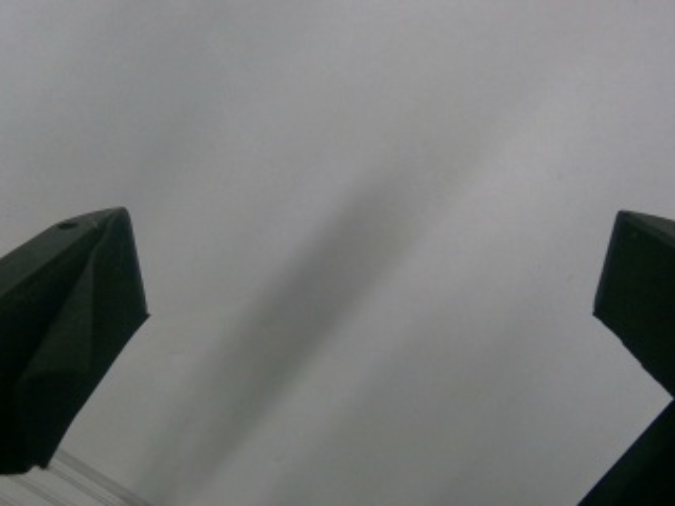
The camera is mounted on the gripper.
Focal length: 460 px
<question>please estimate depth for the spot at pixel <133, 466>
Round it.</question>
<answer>17 cm</answer>
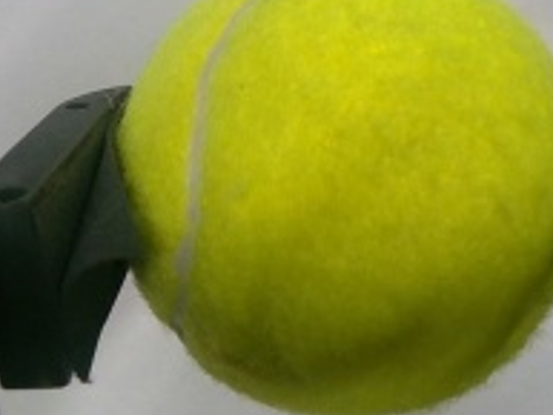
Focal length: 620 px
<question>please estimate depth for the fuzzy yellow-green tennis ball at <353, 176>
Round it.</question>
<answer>7 cm</answer>
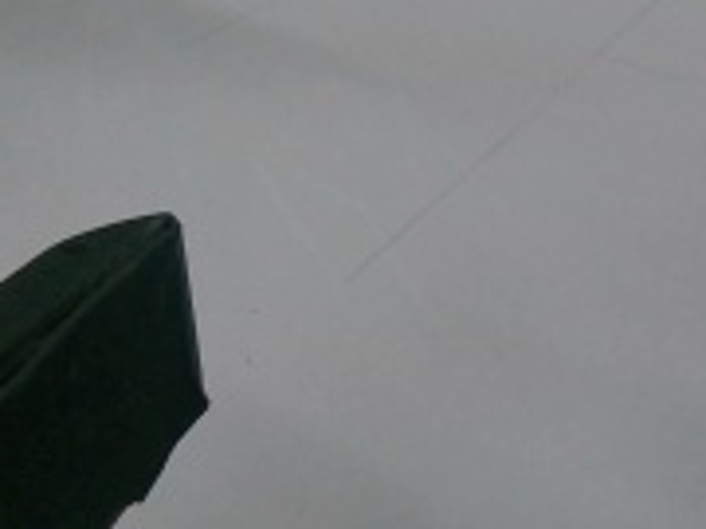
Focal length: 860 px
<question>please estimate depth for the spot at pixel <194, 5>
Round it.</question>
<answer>32 cm</answer>
